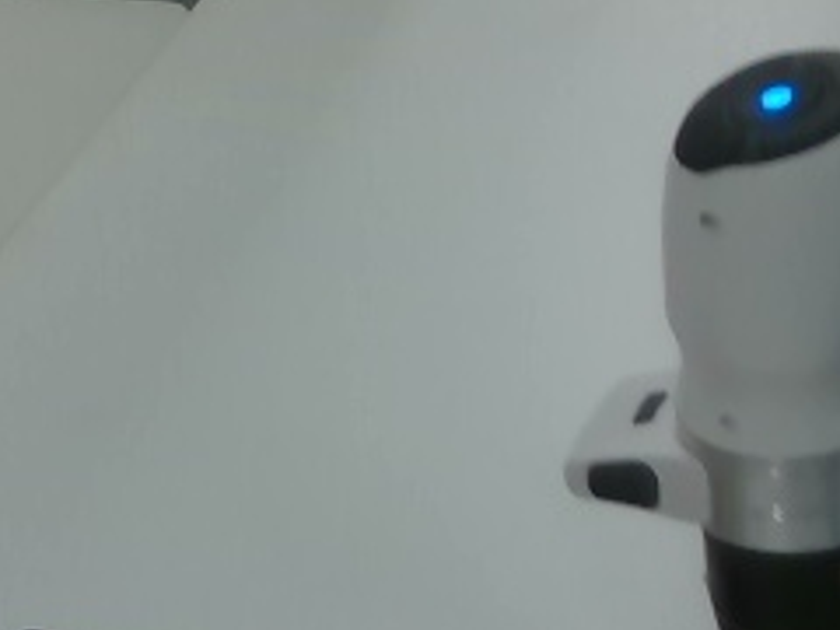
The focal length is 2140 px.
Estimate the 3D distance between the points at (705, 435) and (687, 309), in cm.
6.0
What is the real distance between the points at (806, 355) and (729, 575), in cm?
12.7
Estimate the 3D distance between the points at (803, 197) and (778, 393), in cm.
8.3
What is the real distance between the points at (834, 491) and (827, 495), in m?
0.003
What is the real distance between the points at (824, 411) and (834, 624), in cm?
11.1
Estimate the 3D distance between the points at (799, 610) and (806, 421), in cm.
9.7
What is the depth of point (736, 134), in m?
0.750
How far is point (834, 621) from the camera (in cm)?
85.6
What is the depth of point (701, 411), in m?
0.816
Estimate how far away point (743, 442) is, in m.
0.805
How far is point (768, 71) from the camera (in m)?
0.769
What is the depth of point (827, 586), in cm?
84.5
